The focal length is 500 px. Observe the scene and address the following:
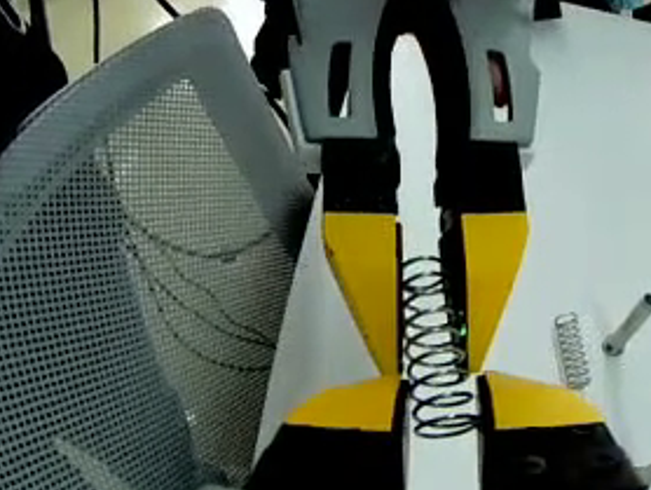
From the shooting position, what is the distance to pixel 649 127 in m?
0.456

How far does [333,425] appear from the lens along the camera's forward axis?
90mm

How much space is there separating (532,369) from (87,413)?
0.261 meters

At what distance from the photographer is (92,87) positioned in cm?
23.6

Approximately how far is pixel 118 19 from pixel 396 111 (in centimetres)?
235.7

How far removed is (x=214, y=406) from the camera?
0.311m

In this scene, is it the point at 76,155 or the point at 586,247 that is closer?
the point at 76,155

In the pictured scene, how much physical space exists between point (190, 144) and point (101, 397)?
164 mm

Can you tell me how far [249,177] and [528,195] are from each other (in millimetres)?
227

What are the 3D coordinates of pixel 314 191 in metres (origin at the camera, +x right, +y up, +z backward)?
(-0.009, 0.043, -0.396)

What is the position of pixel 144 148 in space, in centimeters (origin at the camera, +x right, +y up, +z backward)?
(-10.8, 5.1, -27.5)

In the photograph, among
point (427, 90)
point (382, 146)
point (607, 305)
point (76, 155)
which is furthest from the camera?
point (427, 90)

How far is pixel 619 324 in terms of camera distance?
11.94 inches

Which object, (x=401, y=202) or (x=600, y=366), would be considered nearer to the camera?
(x=600, y=366)

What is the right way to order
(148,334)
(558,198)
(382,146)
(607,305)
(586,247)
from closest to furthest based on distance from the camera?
(382,146) < (148,334) < (607,305) < (586,247) < (558,198)

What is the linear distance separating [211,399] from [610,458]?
27.9cm

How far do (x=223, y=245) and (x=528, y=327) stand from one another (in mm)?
212

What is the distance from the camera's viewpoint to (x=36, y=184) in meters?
0.216

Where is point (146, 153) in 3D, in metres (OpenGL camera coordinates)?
(-0.108, 0.048, -0.277)

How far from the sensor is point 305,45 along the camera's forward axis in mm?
145

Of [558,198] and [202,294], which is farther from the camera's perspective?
[558,198]

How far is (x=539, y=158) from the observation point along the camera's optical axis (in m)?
0.419

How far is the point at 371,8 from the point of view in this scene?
0.479ft
